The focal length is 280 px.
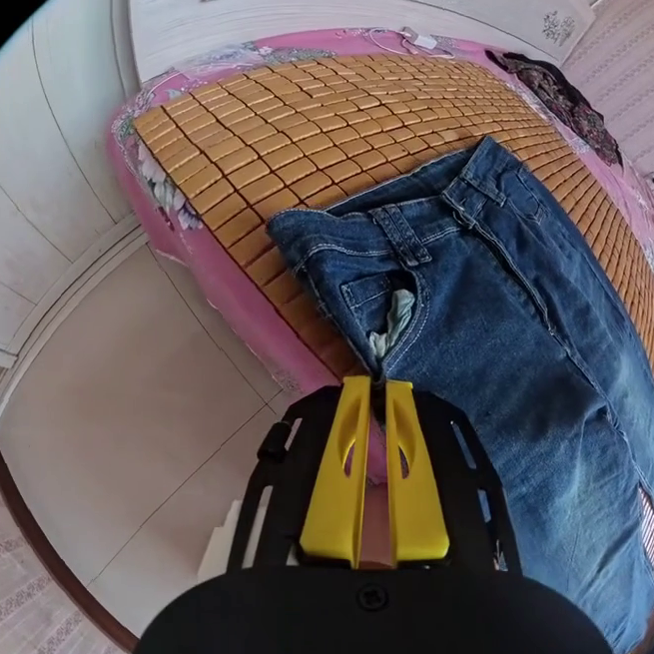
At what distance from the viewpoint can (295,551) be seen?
5.4 centimetres

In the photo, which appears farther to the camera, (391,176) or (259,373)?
(259,373)

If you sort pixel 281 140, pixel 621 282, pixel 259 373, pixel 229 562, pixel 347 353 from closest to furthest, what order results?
1. pixel 229 562
2. pixel 347 353
3. pixel 281 140
4. pixel 621 282
5. pixel 259 373

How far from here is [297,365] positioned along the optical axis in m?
0.268

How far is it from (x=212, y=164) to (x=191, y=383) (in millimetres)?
612

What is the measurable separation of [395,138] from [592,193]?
583 millimetres

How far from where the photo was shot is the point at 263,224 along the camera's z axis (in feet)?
0.864

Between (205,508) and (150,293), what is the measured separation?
2.102 feet

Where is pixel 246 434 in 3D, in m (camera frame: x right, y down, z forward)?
(-0.225, 0.278, 0.707)

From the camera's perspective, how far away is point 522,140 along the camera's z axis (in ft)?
1.426

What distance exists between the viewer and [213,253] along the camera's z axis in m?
0.272

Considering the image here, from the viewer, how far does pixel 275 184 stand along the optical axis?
277 millimetres

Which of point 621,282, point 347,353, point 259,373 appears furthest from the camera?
point 259,373

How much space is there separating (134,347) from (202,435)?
13.02 inches

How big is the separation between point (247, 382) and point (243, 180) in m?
0.581

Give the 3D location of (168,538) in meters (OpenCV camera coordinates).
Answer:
(-0.478, 0.545, 0.576)

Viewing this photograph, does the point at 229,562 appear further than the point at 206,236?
No

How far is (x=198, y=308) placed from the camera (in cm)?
80.8

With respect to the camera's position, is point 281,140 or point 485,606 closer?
point 485,606

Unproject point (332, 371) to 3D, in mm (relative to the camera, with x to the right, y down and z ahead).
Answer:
(4, 36, 228)

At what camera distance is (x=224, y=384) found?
74.4 cm

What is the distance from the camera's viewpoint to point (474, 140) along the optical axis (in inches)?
14.92

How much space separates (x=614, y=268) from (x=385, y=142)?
0.519 metres
